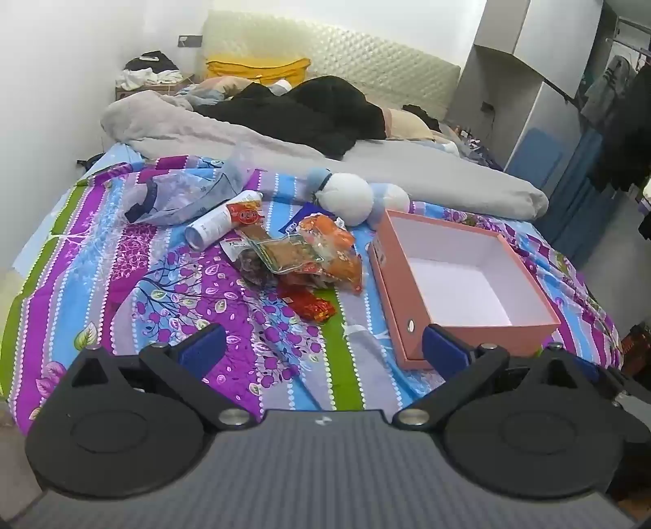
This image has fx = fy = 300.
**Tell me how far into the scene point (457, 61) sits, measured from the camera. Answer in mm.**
About 1816 mm.

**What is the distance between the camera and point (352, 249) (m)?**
About 0.661 m.

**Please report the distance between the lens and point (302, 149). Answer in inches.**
About 35.2 in.

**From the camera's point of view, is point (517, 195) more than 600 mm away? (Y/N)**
Y.

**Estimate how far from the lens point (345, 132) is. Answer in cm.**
About 105.6 cm.

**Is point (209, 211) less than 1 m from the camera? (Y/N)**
Y.

